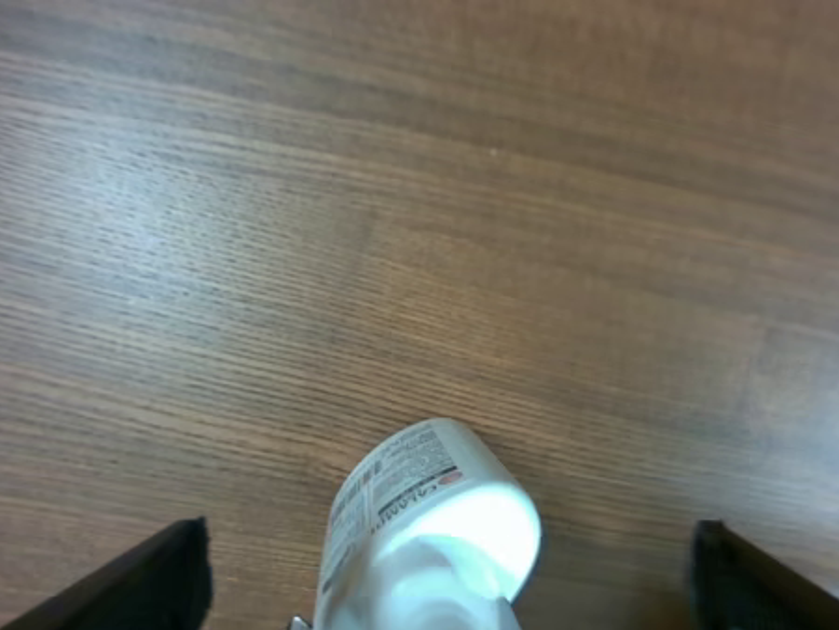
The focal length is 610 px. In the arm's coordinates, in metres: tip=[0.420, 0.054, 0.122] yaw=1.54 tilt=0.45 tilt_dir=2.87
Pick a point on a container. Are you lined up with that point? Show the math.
Container: pixel (433, 522)
Where the gripper would land: (417, 452)
Error right in the image ≈ 0.001 m
Error up in the image ≈ -0.008 m
Image right, in the arm's axes = (cos(yaw), sin(yaw)) = (cos(1.54), sin(1.54)) = (0.031, 1.000)
Image up, in the arm's axes = (-sin(yaw), cos(yaw)) = (-1.000, 0.031)
Move = error right * image right + error up * image up = 0.001 * (0.031, 1.000) + (-0.008) * (-1.000, 0.031) = (0.008, 0.001) m
Target = tip + move = (0.420, 0.054) + (0.008, 0.001) = (0.428, 0.055) m
Length of the move = sqrt(0.008^2 + 0.001^2) = 0.008 m
Lined up (within 0.02 m)? 0.008 < 0.02, so yes
